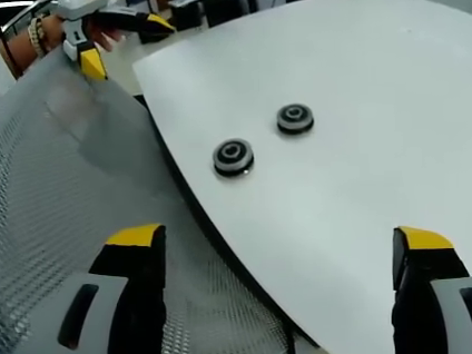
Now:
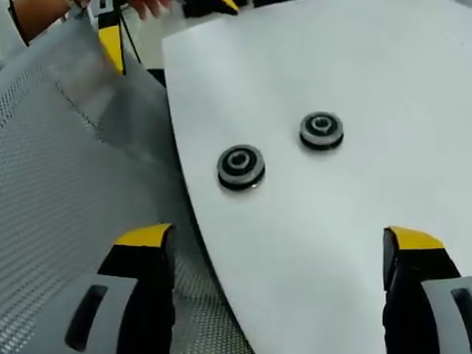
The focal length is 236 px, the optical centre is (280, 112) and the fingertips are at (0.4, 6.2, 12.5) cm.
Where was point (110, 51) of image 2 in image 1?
[95, 67]
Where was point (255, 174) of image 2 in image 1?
[246, 161]
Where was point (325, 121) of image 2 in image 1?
[297, 110]
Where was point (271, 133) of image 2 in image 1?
[251, 127]
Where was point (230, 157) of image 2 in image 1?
[224, 149]
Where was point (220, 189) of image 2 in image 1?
[217, 177]
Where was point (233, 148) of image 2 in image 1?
[225, 142]
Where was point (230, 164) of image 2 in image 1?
[225, 154]
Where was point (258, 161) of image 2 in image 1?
[248, 151]
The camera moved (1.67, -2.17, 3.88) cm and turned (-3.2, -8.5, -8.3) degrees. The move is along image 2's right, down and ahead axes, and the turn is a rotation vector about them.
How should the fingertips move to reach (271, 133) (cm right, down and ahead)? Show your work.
Match in image 1: (251, 127)
Lens distortion: small
With the camera's turn undone = (251, 127) rotated by (3.2, 8.5, 8.3) degrees = (285, 112)
Parallax in y = 112 - 133 = -21 px
Pixels from centre = 112 - 112 = 0 px
Depth = (focal length * move down - pixels from centre * move ahead) / parallax = (236 * (-2.17) - 0 * 3.88) / (-21) = (-512.12 - 0) / (-21) = -512.12 / (-21) = 24.4 cm
Right of the camera = (x - centre x) * depth / focal length = (271 - 280) * 24.4 / 236 = -0.9 cm
Down from the camera = (y - centre y) * depth / focal length = (133 - 112) * 24.4 / 236 = 2.2 cm
Offset = (right, down, depth) - fingertips = (-0.9, 2.2, 24.4) - (0.4, 6.2, 12.5) = (-1.3, -4.0, 11.9) cm
If I closed now, would that point be between the fingertips? no
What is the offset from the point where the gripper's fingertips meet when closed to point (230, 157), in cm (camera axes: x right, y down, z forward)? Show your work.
Match in image 1: (224, 149)
Lens distortion: small
With the camera's turn undone = (224, 149) rotated by (3.2, 8.5, 8.3) degrees = (256, 129)
Parallax in y = 129 - 157 = -28 px
Pixels from centre = 129 - 112 = 17 px
Depth = (focal length * move down - pixels from centre * move ahead) / parallax = (236 * (-2.17) - 17 * 3.88) / (-28) = (-512.12 - 65.96) / (-28) = -578.08 / (-28) = 20.6 cm
Right of the camera = (x - centre x) * depth / focal length = (230 - 280) * 20.6 / 236 = -4.4 cm
Down from the camera = (y - centre y) * depth / focal length = (157 - 112) * 20.6 / 236 = 3.9 cm
Offset = (right, down, depth) - fingertips = (-4.4, 3.9, 20.6) - (0.4, 6.2, 12.5) = (-4.8, -2.3, 8.1) cm
If I closed now, would that point be between the fingertips? no
